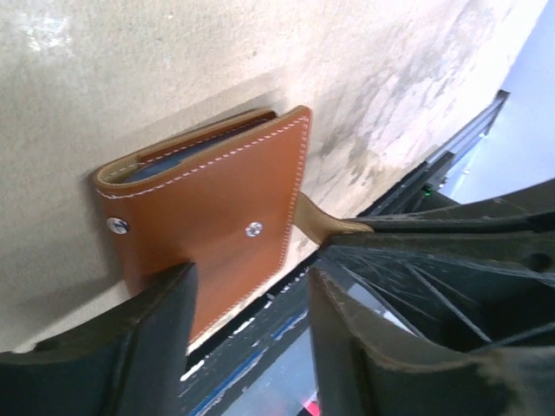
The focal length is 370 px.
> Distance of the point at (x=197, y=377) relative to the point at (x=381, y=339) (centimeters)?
About 19.5 centimeters
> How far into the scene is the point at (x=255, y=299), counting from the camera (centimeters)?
About 25.6 centimeters
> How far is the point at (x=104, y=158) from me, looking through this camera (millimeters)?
About 105 millimeters
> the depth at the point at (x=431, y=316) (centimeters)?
About 17.4 centimeters
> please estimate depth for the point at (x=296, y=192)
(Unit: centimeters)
About 16.8 centimeters
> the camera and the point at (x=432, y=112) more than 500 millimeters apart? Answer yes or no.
No
